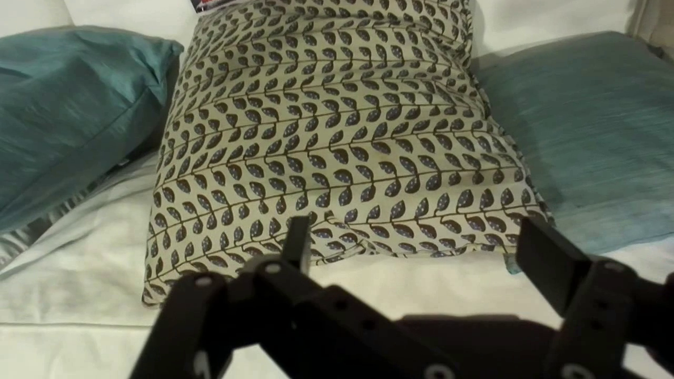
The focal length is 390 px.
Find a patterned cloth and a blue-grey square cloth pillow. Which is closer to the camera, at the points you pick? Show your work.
Patterned cloth: pixel (330, 127), depth ≈ 38.8 cm
Blue-grey square cloth pillow: pixel (581, 90), depth ≈ 47.4 cm
Depths: 38.8 < 47.4
Closer: patterned cloth
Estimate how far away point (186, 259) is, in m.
0.41
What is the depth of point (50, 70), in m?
0.54
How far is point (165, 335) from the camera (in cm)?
8.8
